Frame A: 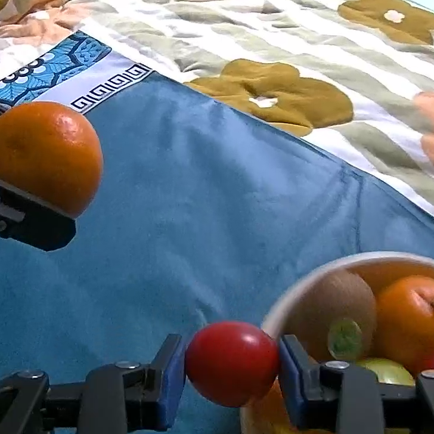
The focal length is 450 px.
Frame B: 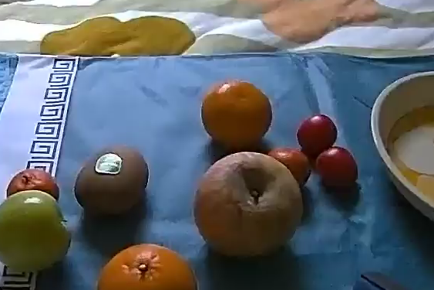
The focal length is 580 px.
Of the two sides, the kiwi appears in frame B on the left.
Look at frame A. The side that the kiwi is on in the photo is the right.
